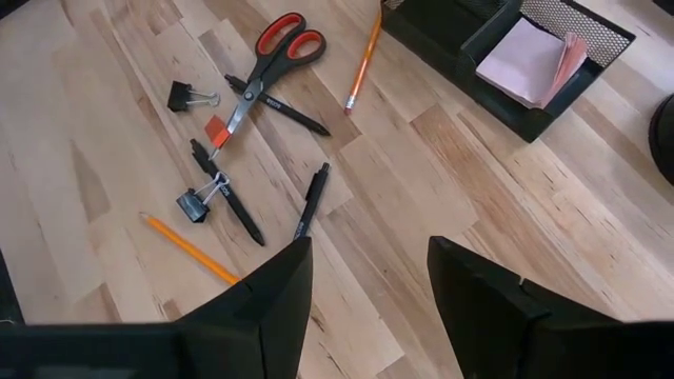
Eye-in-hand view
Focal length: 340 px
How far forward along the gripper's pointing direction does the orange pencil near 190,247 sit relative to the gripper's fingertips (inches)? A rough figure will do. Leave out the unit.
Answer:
8
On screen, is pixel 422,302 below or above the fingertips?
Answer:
below
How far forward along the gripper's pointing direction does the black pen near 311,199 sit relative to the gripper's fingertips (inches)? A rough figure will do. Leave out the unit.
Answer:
8
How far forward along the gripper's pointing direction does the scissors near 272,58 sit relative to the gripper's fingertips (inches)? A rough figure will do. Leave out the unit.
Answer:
12
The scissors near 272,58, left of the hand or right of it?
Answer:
left
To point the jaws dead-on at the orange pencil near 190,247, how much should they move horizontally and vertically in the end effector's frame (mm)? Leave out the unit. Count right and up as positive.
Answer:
[-165, -118]
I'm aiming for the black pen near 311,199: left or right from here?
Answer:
left
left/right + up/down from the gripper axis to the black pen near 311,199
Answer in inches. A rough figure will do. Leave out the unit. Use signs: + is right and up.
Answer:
[-2, -3]
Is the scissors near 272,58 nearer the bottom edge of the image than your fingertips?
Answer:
no
